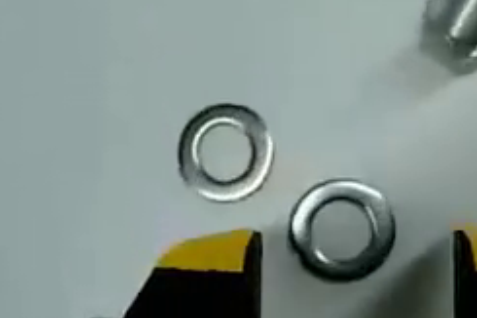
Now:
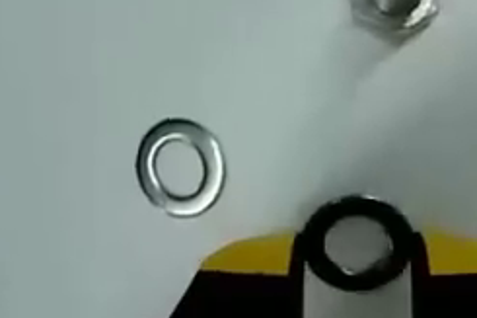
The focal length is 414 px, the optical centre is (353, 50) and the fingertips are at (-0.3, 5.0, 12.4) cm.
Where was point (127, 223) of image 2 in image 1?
[153, 197]
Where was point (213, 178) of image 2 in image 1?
[259, 167]
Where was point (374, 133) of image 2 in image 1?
[426, 150]
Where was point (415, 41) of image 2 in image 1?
[475, 74]
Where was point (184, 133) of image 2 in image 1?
[239, 119]
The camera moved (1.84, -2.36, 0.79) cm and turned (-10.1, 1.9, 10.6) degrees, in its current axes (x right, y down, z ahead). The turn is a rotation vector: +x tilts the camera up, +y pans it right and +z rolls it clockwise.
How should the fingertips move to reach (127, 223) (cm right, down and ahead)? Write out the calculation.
In image 1: (153, 197)
Lens distortion: too large to triangulate
Depth by eye ≈ 13.7 cm
Right of the camera ≈ -9.1 cm
Down from the camera ≈ 6.9 cm
Offset = (right, down, depth) − fingertips = (-9.1, 6.9, 13.7) − (-0.3, 5.0, 12.4) = (-8.8, 1.9, 1.3) cm
Between the fingers? no
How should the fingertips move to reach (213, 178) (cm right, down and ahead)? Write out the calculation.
In image 1: (259, 167)
Lens distortion: large, but it has little effect on this depth
With the camera's turn undone = (259, 167) rotated by (10.1, -1.9, -10.6) degrees = (264, 108)
Disparity in y = 108 − 178 = -70 px
Pixels from centre = 108 − 50 = 58 px
Depth = (focal length × move down − pixels from centre × move ahead) ÷ disparity = (414 × (-2.36) − 58 × 0.79) ÷ (-70) = (-977.04 − 45.82) ÷ (-70) = -1022.86 ÷ (-70) = 14.6 cm
Right of the camera ≈ -5.4 cm
Down from the camera ≈ 4.9 cm
Offset = (right, down, depth) − fingertips = (-5.4, 4.9, 14.6) − (-0.3, 5.0, 12.4) = (-5.1, -0.1, 2.2) cm
Between the fingers? no
